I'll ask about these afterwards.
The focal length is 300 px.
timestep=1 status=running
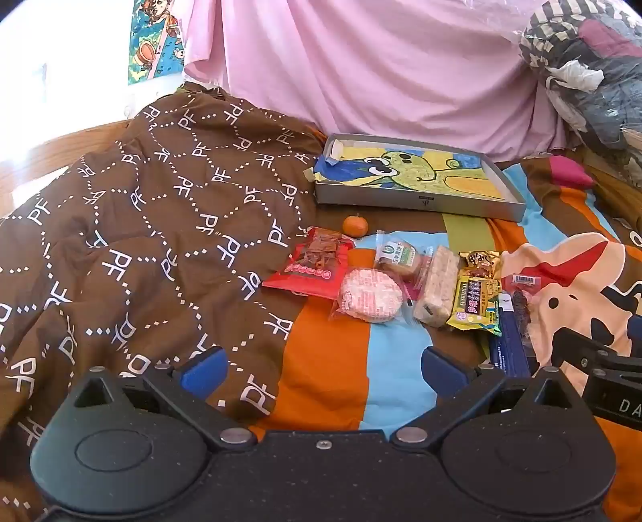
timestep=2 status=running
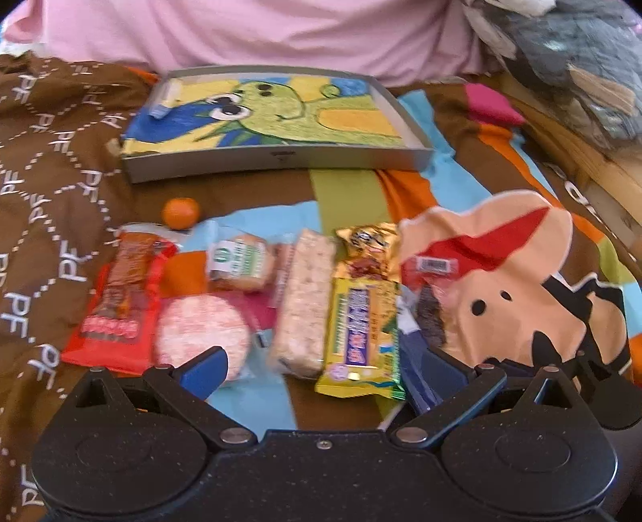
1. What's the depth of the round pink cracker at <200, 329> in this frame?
19.9cm
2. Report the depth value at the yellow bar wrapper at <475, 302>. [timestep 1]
28.9cm
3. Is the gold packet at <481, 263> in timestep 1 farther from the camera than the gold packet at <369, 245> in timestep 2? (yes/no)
yes
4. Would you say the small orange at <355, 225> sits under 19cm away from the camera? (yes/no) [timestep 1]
no
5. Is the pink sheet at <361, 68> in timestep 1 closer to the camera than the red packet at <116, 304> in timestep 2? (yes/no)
no
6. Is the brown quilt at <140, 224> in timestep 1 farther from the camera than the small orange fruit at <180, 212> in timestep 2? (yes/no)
yes
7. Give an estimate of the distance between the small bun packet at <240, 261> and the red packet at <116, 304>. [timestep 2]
10.5cm
